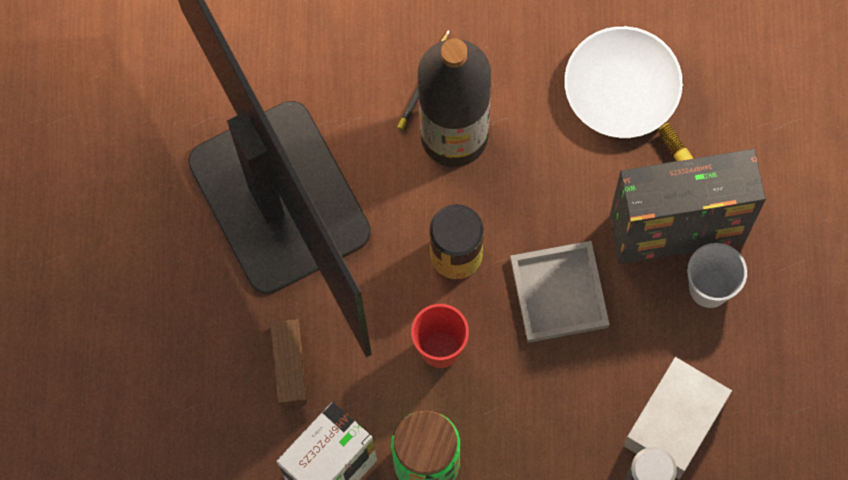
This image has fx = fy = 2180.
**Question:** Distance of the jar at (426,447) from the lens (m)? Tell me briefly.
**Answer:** Looks like 2.57 metres.

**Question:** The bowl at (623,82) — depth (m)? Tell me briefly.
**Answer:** 2.83 metres, roughly.

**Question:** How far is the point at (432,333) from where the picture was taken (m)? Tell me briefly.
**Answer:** Roughly 2.75 metres.

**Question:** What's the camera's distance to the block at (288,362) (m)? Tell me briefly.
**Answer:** 2.72 metres or so.

